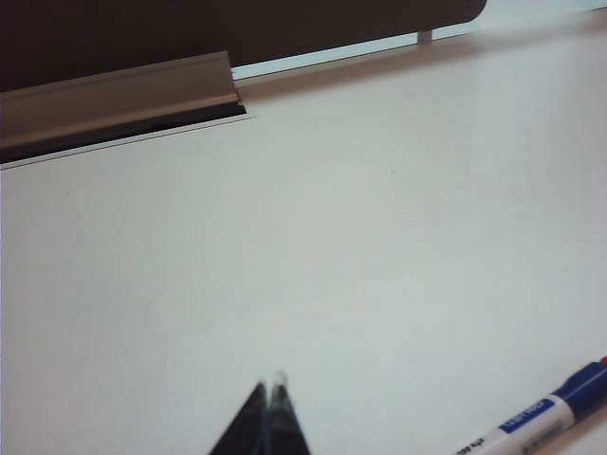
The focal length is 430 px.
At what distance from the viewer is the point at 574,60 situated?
57.4 cm

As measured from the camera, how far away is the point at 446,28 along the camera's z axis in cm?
75.2

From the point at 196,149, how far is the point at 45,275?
0.208 metres

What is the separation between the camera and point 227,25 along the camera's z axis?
59.4 cm

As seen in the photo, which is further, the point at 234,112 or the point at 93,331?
the point at 234,112

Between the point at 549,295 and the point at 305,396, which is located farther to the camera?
the point at 549,295

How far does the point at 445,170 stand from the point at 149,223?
266mm

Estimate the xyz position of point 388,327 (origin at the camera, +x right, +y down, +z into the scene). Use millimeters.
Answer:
(45, 58, 255)

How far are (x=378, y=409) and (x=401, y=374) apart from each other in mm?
24

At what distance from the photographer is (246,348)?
0.254 m

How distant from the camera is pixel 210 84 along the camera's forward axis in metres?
0.600

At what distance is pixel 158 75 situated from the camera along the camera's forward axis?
576 millimetres

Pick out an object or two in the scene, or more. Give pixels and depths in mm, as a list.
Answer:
- blue marker [541,421]: 187 mm

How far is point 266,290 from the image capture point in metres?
0.291

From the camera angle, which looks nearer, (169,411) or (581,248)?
(169,411)

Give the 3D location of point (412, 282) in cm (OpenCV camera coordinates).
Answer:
(6.6, 3.6, 28.2)

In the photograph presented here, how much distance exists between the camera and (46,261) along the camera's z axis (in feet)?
1.134

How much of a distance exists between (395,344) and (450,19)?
2.022 ft
